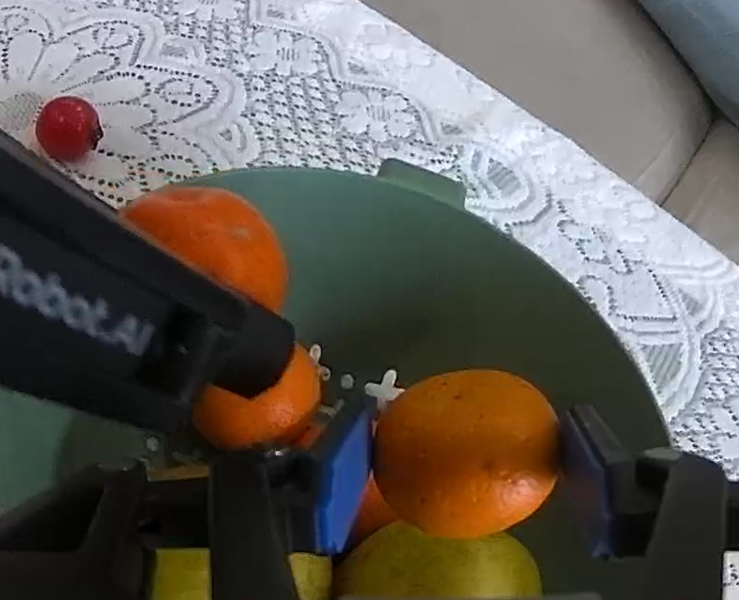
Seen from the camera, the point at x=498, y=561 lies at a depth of 19 centimetres.
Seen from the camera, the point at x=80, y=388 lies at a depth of 7 centimetres.
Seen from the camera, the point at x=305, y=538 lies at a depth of 10 centimetres.
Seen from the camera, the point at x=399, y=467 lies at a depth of 14 centimetres.
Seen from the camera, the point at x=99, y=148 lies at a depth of 33 centimetres.
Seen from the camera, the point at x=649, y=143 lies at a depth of 54 centimetres.
